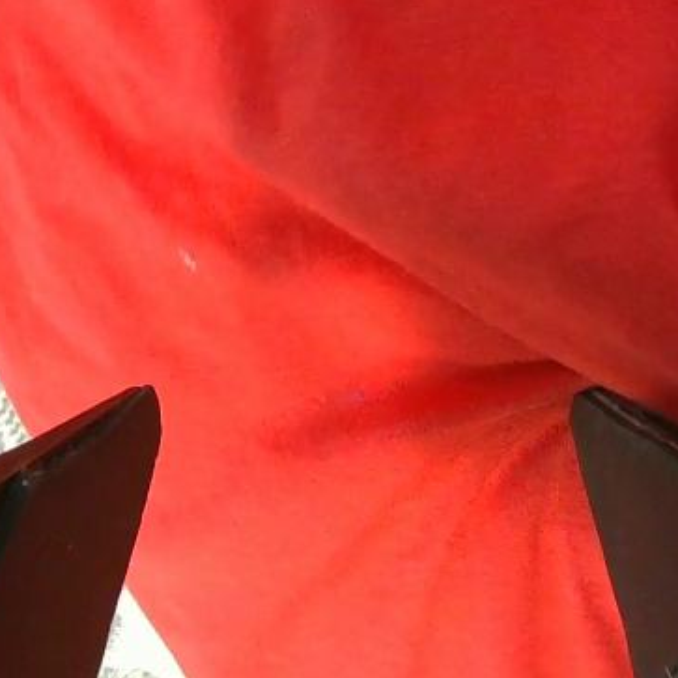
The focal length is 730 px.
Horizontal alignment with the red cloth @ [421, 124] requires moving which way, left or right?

right

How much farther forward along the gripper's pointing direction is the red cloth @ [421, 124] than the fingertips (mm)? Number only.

34

